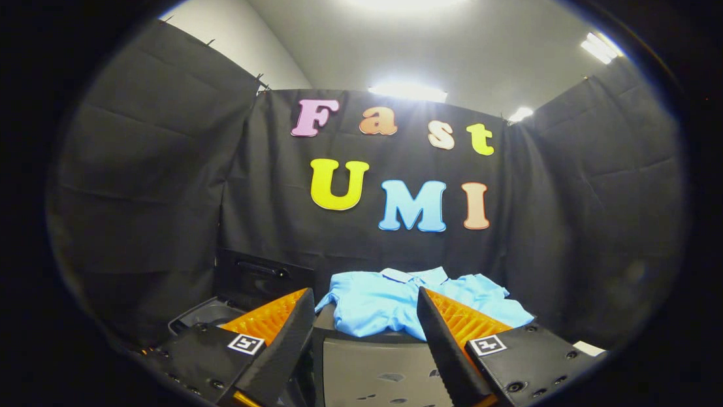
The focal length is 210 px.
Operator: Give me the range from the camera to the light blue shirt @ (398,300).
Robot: 33.5 cm.
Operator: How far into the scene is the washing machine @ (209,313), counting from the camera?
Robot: 47.5 cm.
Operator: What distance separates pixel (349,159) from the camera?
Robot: 117.1 cm.
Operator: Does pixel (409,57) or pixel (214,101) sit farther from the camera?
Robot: Pixel (409,57).
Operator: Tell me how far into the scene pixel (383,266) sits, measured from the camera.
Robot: 104.3 cm.
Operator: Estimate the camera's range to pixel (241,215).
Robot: 100.6 cm.
